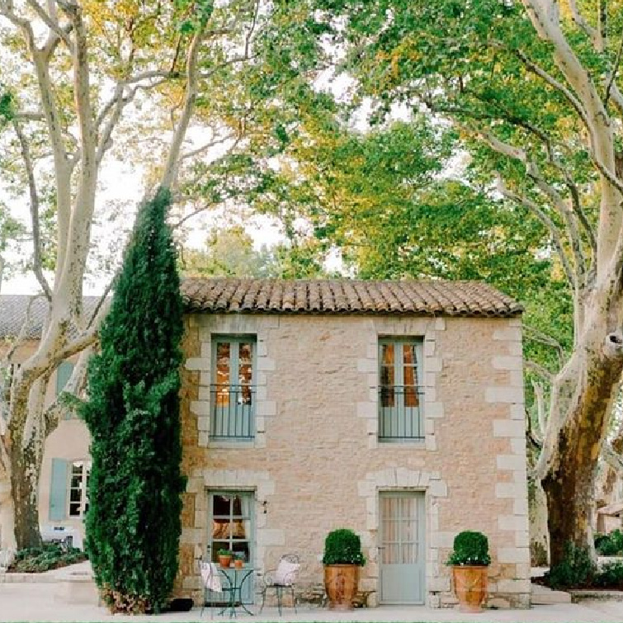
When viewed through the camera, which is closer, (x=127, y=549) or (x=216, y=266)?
(x=127, y=549)

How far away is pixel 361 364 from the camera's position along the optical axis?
1370cm

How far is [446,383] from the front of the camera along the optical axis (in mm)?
13661

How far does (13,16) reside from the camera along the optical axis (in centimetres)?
1397

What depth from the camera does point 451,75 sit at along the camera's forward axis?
12.7m

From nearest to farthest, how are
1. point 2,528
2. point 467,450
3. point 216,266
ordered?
1. point 467,450
2. point 2,528
3. point 216,266

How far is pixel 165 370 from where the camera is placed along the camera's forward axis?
12.8 m

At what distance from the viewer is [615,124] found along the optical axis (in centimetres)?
1637

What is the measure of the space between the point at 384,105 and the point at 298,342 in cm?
385

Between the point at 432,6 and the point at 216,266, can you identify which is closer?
the point at 432,6

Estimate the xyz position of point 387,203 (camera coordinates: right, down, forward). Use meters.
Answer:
(1.65, -2.35, 19.22)

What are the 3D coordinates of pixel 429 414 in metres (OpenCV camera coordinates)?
(1.81, 1.58, 13.57)

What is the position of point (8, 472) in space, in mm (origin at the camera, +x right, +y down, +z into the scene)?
(-5786, 3074, 16914)

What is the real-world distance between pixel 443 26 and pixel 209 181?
6503 millimetres

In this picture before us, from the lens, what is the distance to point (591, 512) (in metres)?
15.1

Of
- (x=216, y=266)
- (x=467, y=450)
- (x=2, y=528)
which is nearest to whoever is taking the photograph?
(x=467, y=450)

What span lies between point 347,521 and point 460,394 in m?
2.58

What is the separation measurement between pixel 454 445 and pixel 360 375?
69.9 inches

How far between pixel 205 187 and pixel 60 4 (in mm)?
4551

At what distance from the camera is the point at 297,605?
1294 centimetres

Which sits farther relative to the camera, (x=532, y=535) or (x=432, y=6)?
(x=532, y=535)

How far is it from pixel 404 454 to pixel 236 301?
138 inches

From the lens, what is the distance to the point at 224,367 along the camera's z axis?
548 inches
